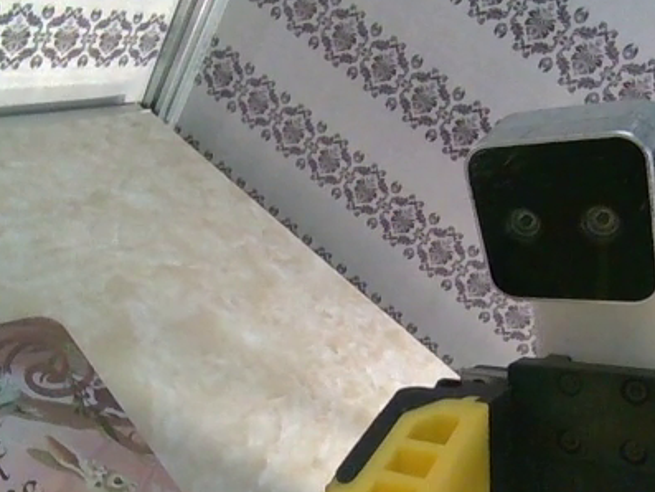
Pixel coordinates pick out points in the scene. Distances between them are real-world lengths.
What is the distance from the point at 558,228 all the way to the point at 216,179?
681 millimetres

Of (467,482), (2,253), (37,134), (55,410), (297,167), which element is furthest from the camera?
(297,167)

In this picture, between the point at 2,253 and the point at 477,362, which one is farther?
the point at 477,362

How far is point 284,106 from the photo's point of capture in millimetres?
830

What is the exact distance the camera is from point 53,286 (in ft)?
1.794

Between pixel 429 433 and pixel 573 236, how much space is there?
0.186 ft

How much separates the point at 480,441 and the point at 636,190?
0.066m

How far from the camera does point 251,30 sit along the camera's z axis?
2.711 ft

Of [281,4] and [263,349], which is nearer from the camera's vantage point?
[263,349]

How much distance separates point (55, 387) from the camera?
372 mm

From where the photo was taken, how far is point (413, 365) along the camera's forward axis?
70.5 cm

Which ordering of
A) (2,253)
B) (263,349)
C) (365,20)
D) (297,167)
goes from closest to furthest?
(2,253), (263,349), (365,20), (297,167)

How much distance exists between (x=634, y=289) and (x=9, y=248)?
530mm

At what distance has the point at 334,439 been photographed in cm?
55.9

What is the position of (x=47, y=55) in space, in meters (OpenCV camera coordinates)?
(-0.293, -0.198, 0.725)

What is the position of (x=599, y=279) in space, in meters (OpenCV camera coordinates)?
(0.064, 0.008, 0.147)

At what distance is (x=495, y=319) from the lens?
0.760m

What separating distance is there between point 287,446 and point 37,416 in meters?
0.228

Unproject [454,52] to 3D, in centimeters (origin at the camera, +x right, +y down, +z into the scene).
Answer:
(13.8, -20.8, 70.8)

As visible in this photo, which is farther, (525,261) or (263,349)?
(263,349)

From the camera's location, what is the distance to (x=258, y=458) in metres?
0.506

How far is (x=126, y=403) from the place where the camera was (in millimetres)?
491

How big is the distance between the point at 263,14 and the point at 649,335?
73.7 centimetres
